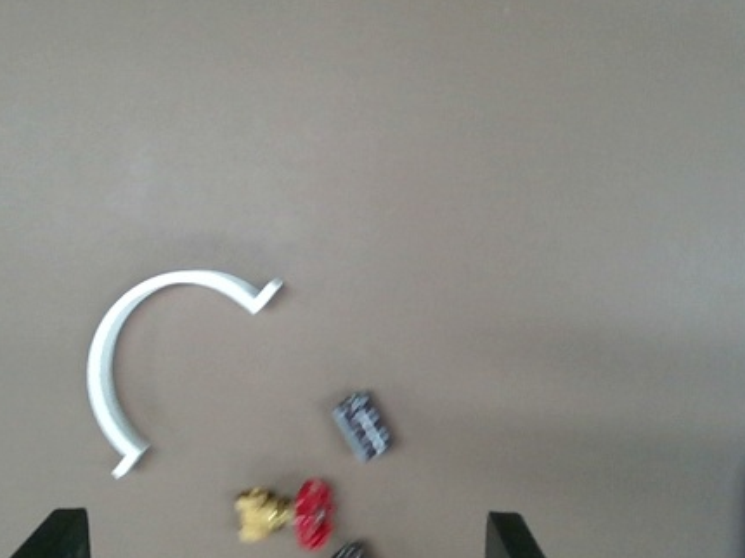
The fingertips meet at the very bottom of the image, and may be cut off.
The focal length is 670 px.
> How far is the curved white plastic bracket from my fingertips? A rough figure will do.
41 cm
> How far is the red valve from my fingertips? A rough figure will do.
35 cm
